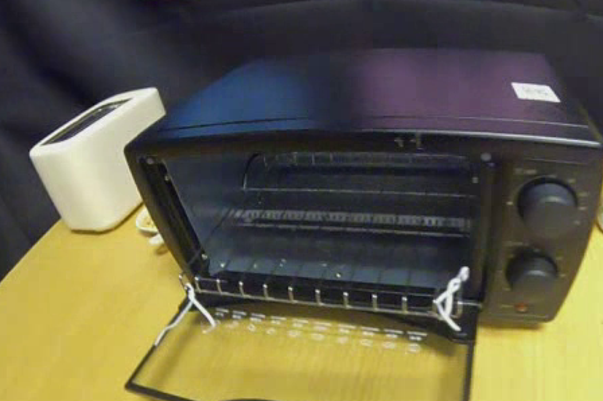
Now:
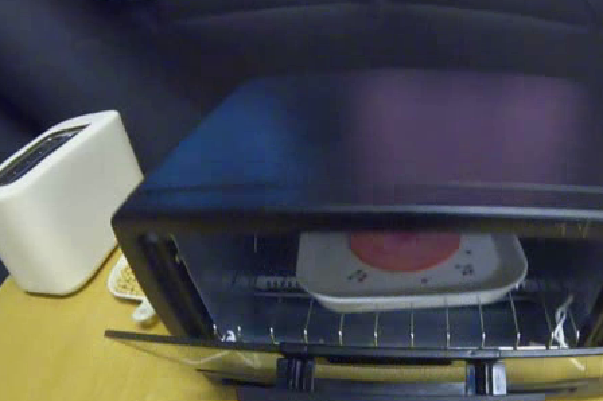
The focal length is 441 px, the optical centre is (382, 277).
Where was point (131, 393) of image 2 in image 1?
[131, 312]
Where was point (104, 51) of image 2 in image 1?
[147, 40]
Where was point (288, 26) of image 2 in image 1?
[299, 18]
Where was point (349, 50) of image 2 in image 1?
[353, 38]
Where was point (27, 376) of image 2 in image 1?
[58, 301]
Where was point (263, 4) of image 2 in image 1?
[276, 0]
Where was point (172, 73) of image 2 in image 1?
[203, 59]
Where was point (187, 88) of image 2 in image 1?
[216, 72]
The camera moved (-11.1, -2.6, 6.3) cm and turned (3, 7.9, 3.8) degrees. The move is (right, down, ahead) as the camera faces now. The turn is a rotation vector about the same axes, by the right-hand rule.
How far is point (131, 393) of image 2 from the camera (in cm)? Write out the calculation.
Same point in image 1: (131, 312)
Lens distortion: too large to triangulate
Depth by eye ≈ 30.7 cm
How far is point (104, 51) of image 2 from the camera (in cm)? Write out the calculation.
Same point in image 1: (147, 40)
Lens distortion: too large to triangulate
Depth by eye ≈ 49.2 cm
